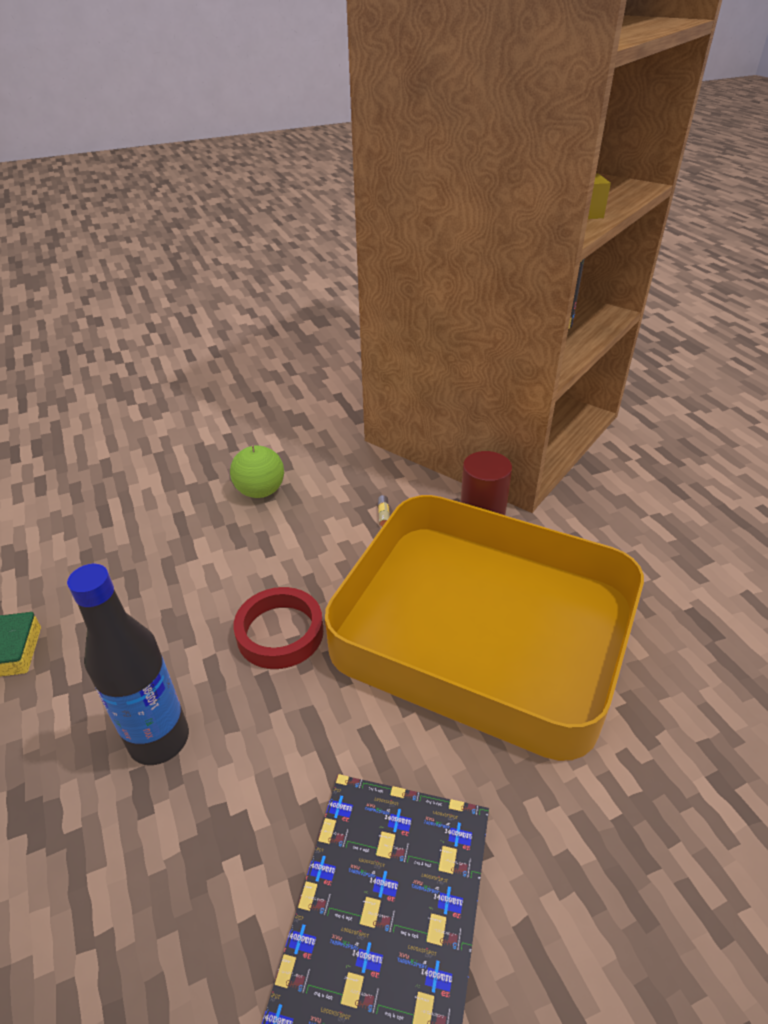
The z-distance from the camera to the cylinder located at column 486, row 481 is 830 mm.
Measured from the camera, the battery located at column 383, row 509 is 905 mm away.
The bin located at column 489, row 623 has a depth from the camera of 770 mm.
